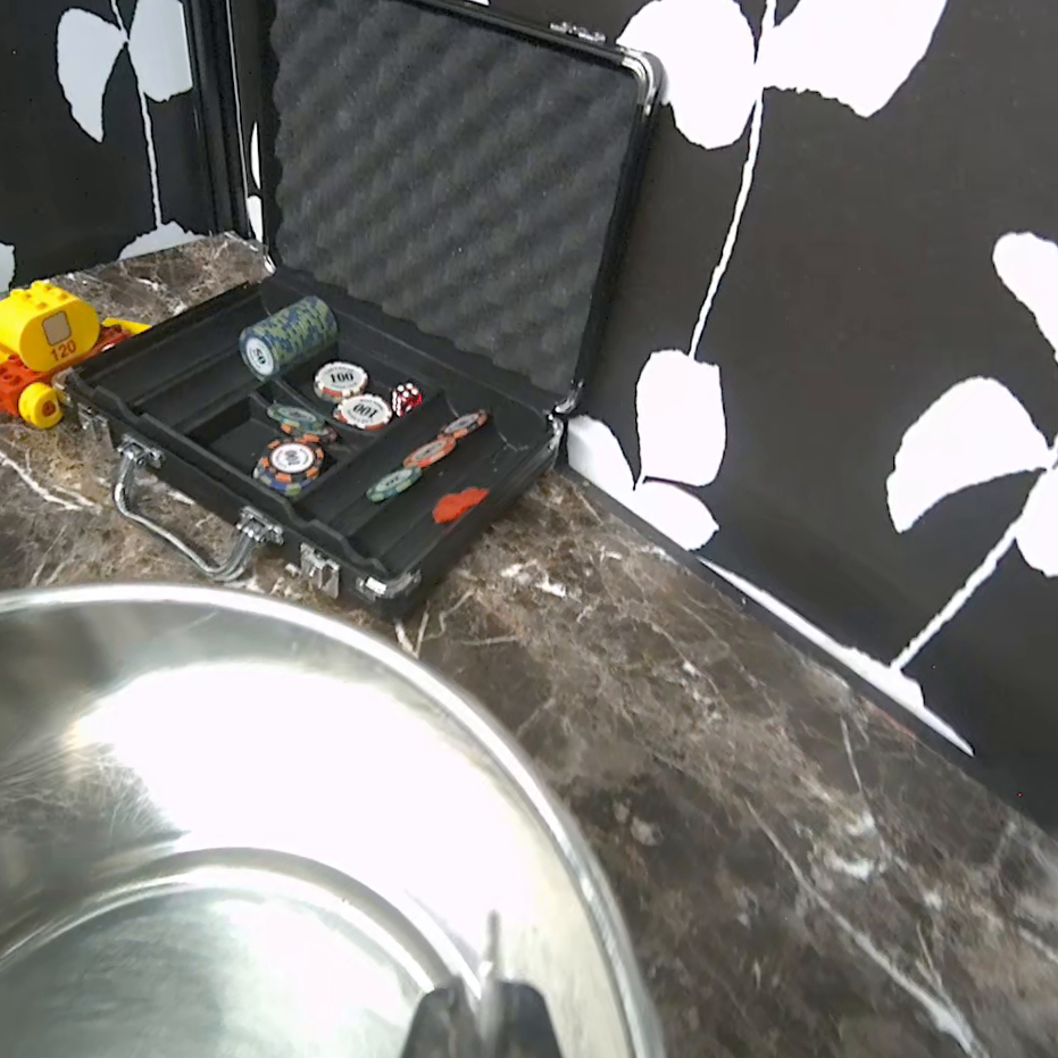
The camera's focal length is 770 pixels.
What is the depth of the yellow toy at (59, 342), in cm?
50.2
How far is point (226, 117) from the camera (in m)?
0.728
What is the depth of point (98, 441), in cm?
53.3
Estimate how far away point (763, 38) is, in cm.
38.7
